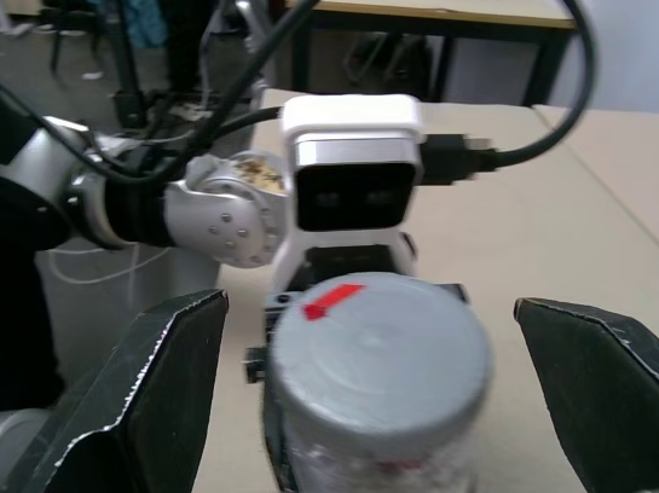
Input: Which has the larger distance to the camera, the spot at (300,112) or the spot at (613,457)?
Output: The spot at (300,112).
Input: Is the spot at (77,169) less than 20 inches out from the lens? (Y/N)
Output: Y.
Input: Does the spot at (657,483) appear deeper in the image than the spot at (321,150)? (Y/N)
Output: N.
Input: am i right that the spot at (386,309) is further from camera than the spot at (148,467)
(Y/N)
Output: Y.
